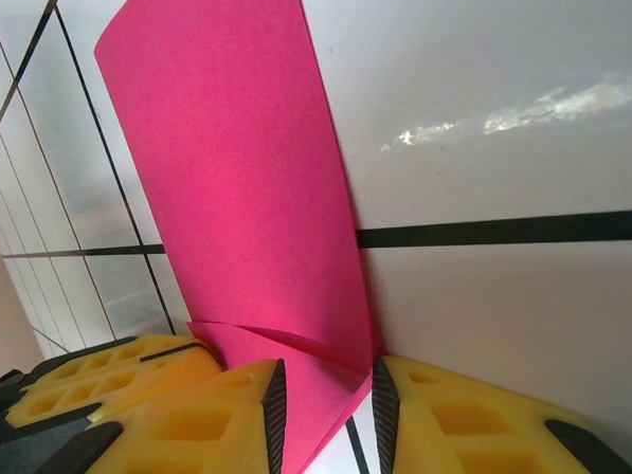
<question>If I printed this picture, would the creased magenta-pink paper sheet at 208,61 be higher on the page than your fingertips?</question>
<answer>Yes.</answer>
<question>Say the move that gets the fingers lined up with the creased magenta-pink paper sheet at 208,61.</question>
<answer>3.0 cm to the left / 6.3 cm up.</answer>
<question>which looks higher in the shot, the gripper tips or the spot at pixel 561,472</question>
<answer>The gripper tips.</answer>
